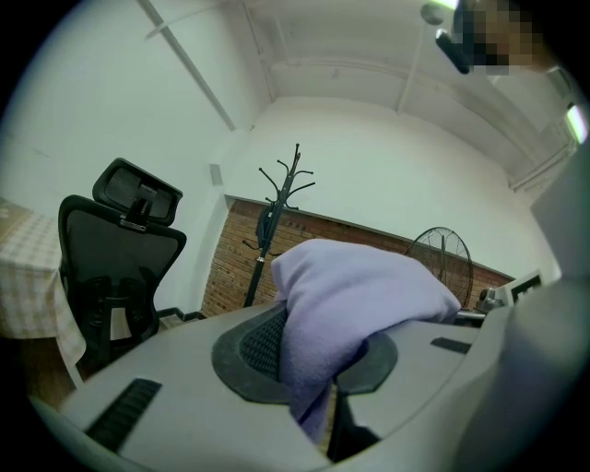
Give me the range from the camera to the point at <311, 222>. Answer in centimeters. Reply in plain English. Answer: Around 122.7 centimetres.
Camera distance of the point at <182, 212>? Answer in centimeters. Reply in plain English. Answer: 102.8 centimetres from the camera.
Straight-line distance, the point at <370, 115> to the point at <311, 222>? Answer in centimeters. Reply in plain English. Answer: Close to 149.3 centimetres.
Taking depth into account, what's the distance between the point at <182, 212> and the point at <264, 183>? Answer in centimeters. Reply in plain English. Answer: They're about 79.7 centimetres apart.
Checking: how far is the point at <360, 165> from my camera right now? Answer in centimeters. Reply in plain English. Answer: It's 110.8 centimetres away.
